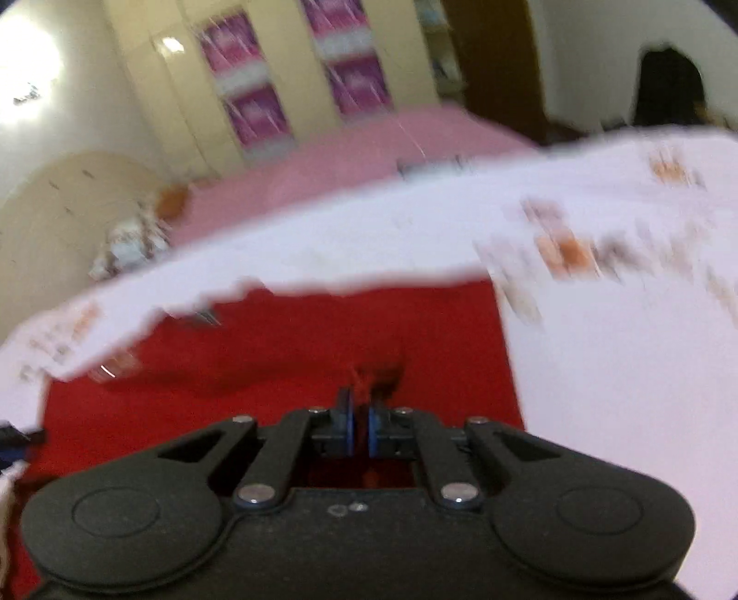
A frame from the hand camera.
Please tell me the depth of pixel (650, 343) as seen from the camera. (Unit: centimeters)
I'd say 14.9 cm.
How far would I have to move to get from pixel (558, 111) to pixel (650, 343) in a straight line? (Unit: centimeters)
Around 334.4 cm.
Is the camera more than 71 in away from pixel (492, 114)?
yes
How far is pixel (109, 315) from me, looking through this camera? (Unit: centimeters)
37.9 cm, roughly.
